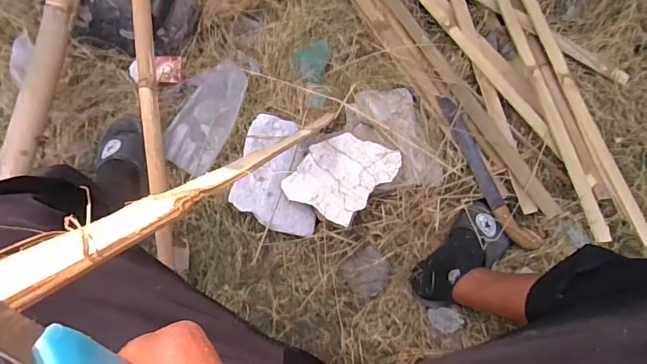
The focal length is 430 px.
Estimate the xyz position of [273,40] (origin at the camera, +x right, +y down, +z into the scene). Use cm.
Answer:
(-9.9, -28.4, 86.2)

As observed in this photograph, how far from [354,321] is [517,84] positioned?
0.548 m

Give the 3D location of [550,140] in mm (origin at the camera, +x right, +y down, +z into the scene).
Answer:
(421, -77, 775)

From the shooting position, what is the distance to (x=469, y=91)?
2.665 ft

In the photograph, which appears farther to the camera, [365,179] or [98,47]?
[98,47]

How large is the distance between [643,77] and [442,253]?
0.544m

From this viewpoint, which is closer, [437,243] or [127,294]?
[127,294]

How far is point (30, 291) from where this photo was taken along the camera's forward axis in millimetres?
113

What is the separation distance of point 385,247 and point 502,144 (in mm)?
287

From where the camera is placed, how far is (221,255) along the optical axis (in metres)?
0.797

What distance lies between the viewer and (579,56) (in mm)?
848

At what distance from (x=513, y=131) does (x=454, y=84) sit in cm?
14.5

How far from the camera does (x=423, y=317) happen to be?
0.760 metres

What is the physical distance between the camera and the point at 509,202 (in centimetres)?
77.7

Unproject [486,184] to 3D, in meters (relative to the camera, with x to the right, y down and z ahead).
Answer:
(0.300, 0.004, 0.775)

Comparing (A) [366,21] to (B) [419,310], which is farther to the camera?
(A) [366,21]

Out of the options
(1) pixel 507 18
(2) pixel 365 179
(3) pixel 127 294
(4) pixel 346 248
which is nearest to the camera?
(3) pixel 127 294

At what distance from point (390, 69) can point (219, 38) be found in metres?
0.372

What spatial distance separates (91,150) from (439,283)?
71.8cm

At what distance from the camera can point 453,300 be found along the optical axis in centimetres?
68.3

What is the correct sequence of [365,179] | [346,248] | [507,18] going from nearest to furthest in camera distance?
1. [365,179]
2. [346,248]
3. [507,18]

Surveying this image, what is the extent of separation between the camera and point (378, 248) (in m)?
0.761

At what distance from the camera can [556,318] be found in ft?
1.674
